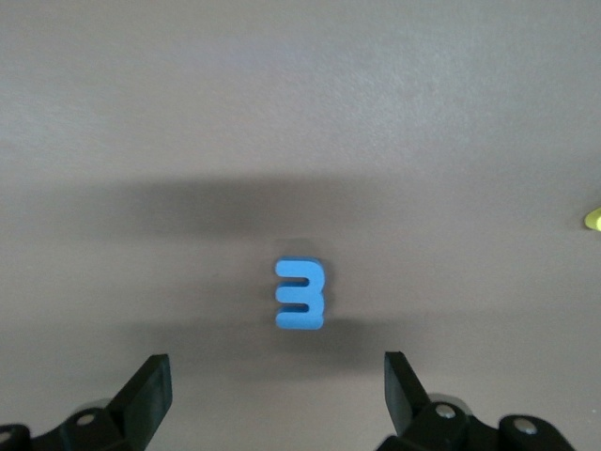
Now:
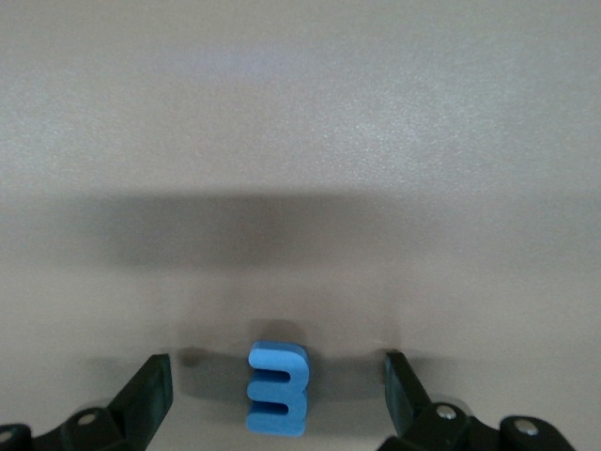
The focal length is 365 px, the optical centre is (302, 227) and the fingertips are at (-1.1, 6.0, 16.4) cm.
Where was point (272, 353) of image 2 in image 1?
[294, 263]
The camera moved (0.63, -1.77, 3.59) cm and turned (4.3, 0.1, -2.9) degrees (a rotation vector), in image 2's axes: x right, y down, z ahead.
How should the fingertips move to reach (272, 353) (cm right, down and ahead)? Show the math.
Match in image 1: (294, 263)
Lens distortion: small
With the camera's turn undone = (294, 263) rotated by (-4.3, -0.1, 2.9) degrees = (291, 290)
Shift in y = 290 - 353 = -63 px
Pixels from centre = 290 - 227 = 63 px
Depth = (focal length * move down - pixels from centre * move ahead) / shift = (365 * (-1.77) - 63 * 3.59) / (-63) = (-646.05 - 226.17) / (-63) = -872.22 / (-63) = 13.8 cm
Right of the camera = (x - centre x) * depth / focal length = (272 - 302) * 13.8 / 365 = -1.1 cm
Down from the camera = (y - centre y) * depth / focal length = (353 - 227) * 13.8 / 365 = 4.8 cm
Offset = (right, down, depth) - fingertips = (-1.1, 4.8, 13.8) - (-1.1, 6.0, 16.4) = (0.0, -1.2, -2.6) cm
Would closing now pinch that exact spot? maybe
